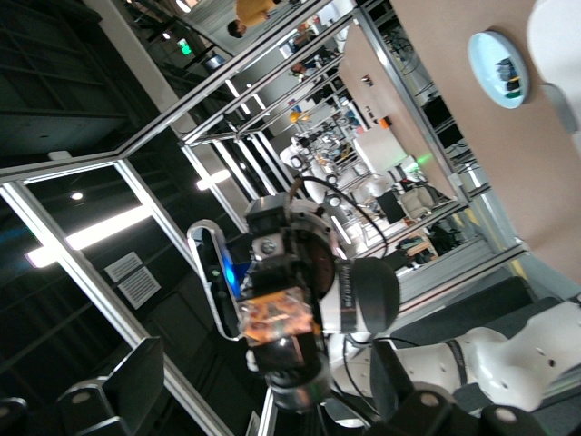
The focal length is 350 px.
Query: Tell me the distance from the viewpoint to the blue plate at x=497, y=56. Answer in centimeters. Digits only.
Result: 75.1
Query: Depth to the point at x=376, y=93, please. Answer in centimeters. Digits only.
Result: 252.8
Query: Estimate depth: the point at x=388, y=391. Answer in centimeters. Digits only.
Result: 11.8
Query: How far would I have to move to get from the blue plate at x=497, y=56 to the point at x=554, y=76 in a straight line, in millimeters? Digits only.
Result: 446
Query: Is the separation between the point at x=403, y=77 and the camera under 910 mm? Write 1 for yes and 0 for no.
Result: 0
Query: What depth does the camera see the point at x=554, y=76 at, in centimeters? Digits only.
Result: 38.2
